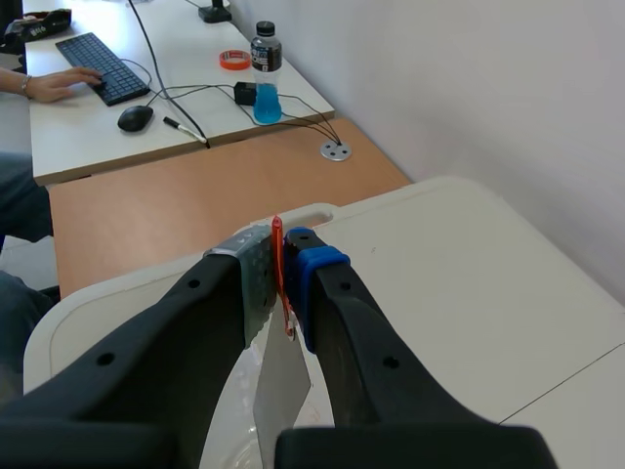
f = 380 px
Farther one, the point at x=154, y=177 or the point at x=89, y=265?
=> point at x=154, y=177
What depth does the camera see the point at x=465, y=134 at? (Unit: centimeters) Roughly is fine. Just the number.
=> 68
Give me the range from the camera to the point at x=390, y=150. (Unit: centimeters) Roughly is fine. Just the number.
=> 90
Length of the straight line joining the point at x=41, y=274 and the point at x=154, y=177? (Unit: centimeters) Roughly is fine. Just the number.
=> 84
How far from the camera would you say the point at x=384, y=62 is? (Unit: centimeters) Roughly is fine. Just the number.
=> 81
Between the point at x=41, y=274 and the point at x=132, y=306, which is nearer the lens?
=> point at x=132, y=306
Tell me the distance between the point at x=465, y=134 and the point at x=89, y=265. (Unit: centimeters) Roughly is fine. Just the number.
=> 70
